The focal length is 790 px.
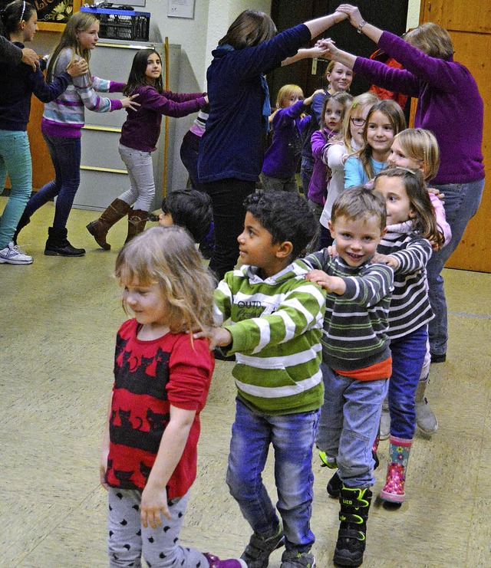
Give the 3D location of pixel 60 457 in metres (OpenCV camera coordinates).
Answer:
(-0.66, 0.61, 2.81)

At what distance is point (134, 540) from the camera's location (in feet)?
5.87

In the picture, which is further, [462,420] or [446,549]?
[462,420]

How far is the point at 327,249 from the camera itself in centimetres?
233

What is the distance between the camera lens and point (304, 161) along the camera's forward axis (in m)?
5.11

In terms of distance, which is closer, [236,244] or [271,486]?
[271,486]

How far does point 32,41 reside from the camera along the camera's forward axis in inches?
314

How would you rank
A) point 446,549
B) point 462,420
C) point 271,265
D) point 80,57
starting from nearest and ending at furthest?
point 271,265, point 446,549, point 462,420, point 80,57

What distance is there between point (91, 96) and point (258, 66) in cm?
227

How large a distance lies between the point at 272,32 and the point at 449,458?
7.00ft

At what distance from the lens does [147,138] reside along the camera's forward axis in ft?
19.3

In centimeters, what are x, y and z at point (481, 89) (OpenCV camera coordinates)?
(174, -143, 584)

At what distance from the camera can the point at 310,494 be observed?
6.84 ft

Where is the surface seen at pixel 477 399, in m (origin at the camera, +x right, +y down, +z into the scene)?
(1.06, 0.53, 3.61)

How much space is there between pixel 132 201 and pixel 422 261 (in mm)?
3916

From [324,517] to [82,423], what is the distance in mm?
1075

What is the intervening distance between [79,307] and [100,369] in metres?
0.99

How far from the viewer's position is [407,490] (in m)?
2.77

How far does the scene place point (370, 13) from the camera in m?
8.82

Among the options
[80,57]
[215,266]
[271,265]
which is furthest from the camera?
[80,57]

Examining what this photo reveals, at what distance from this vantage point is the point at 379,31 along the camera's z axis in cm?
355

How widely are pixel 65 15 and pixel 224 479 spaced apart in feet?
20.6

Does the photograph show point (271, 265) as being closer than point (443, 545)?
Yes
